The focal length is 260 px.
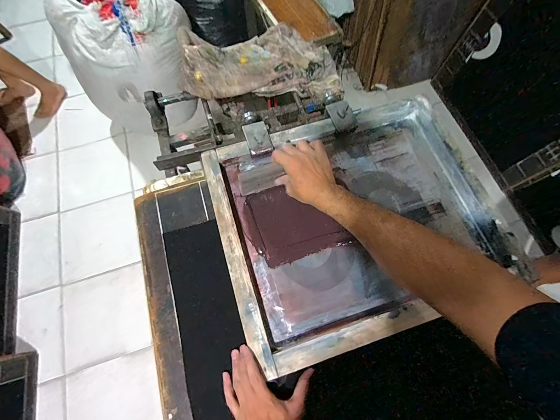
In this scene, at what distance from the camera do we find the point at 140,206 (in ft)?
1.887

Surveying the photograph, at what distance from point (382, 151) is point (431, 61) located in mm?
1293

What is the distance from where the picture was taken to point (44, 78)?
1595 mm

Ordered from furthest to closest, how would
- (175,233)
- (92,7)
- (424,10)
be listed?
(424,10) > (92,7) > (175,233)

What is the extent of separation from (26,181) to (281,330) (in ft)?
5.815

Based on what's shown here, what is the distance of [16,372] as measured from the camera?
3.591ft

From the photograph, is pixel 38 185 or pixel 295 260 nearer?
pixel 295 260

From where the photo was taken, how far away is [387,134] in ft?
2.055

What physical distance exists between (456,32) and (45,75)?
2457 millimetres

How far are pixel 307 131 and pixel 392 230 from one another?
1.099 ft

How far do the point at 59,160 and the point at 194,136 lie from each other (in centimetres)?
136.7

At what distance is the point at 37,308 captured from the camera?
1231 millimetres

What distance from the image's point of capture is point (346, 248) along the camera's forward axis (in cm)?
53.9

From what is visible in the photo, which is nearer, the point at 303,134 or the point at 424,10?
the point at 303,134

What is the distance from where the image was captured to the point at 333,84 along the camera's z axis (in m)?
0.707

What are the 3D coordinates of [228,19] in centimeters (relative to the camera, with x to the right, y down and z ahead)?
(-25.7, -94.9, 128.8)

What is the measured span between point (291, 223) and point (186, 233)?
0.229 m

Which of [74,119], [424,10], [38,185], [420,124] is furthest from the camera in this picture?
[74,119]

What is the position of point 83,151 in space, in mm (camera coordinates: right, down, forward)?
(-1184, -353, 1555)

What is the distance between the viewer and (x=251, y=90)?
2.122 ft

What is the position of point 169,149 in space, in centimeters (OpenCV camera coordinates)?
(-28.7, -15.7, 67.0)

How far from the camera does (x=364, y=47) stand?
146.7 cm

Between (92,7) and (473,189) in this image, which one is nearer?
(473,189)
